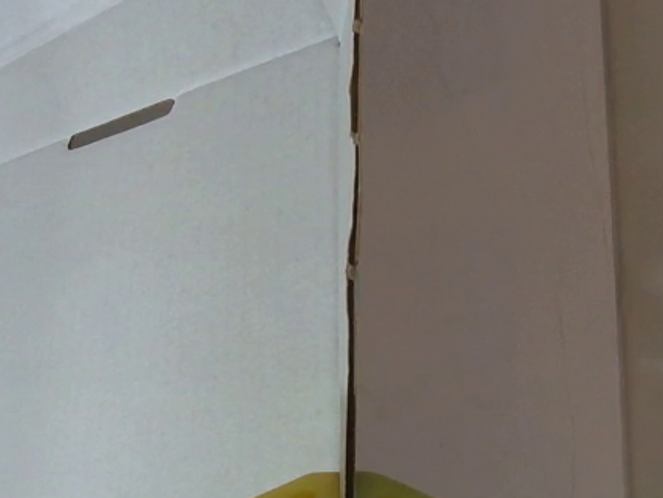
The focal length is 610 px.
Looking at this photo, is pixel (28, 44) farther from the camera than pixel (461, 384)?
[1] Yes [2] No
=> 2
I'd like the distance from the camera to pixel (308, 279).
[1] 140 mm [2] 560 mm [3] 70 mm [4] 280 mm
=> 4
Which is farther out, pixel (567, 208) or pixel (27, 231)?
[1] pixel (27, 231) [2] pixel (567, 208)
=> 2
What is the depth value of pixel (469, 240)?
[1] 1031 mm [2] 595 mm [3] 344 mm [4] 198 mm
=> 3
